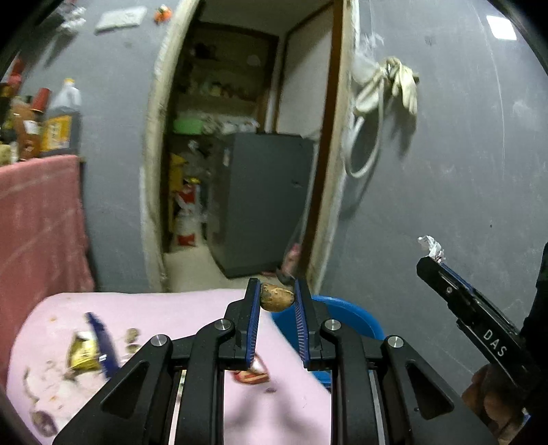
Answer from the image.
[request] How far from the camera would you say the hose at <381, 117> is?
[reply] 0.640 meters or so.
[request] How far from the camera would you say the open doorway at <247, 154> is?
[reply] 1.007 meters or so.
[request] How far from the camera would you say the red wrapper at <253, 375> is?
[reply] 0.195 meters or so.
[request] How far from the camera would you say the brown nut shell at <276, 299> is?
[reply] 0.113 meters or so.
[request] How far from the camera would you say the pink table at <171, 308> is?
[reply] 0.296 meters or so.
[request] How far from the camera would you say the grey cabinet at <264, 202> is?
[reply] 1.151 meters or so.
